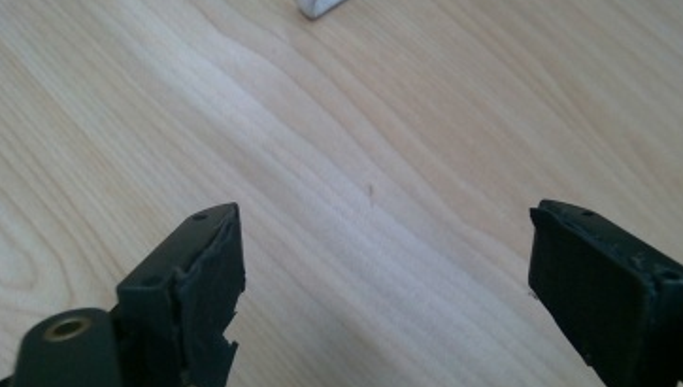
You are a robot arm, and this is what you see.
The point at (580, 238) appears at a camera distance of 0.077 meters.
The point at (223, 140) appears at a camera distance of 0.158 meters.
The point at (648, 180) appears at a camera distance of 0.204 meters.
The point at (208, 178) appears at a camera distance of 0.150 meters.
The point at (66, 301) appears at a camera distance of 0.125 meters.
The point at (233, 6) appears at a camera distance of 0.185 meters.
